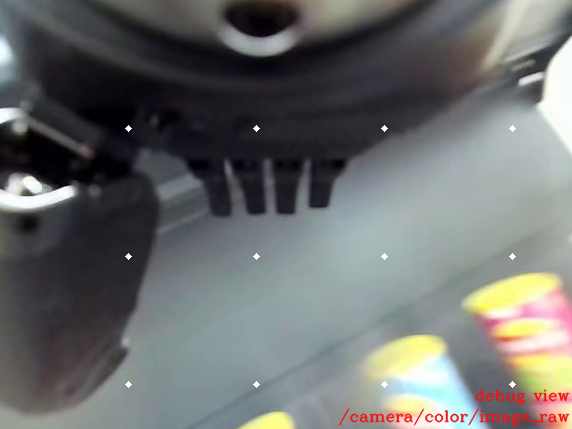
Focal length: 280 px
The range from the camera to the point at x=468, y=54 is 4.7 cm.
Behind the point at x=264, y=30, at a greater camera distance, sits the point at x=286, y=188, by 5.9 cm.
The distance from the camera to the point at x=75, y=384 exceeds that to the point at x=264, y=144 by 2.3 cm.
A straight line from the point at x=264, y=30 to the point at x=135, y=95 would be 2.6 cm long.
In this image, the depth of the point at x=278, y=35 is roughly 4.5 cm.
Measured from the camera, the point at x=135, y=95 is 5.0 cm away.
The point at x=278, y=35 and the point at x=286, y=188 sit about 6.2 cm from each other.
